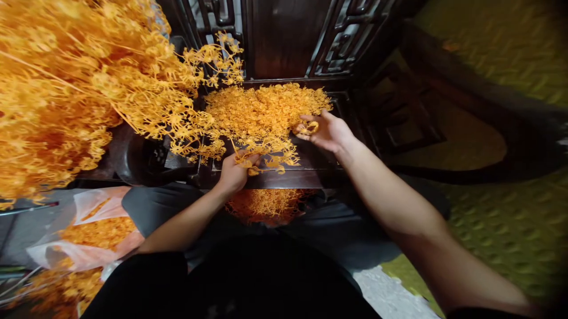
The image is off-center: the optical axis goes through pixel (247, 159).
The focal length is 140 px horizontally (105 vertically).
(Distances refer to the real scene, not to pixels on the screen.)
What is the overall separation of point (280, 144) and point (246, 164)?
0.320 feet

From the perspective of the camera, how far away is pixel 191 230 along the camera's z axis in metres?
0.27

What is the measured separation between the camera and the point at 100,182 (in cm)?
54.1

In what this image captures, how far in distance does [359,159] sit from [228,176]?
265 mm

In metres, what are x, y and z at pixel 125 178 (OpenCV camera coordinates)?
(-0.197, 0.041, 0.224)

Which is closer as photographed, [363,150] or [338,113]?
[363,150]

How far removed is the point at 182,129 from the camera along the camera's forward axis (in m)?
0.19

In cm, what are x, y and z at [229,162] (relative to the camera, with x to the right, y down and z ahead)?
(-3.9, 0.8, 28.9)

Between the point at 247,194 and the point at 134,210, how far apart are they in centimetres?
37.0

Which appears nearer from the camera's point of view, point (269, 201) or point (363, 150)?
point (363, 150)

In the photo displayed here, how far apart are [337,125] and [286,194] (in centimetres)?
39.3

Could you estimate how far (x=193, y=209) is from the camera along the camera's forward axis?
275 millimetres

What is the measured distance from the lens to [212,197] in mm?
276

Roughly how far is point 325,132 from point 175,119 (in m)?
0.31

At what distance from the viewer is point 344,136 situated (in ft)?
0.96

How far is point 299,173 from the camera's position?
428mm

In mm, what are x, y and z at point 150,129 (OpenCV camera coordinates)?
(-131, -54, 186)

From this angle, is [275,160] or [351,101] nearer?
[275,160]

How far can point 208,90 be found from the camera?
1.758ft

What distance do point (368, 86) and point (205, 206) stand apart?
66.1cm

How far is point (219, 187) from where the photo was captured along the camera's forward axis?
0.909 ft
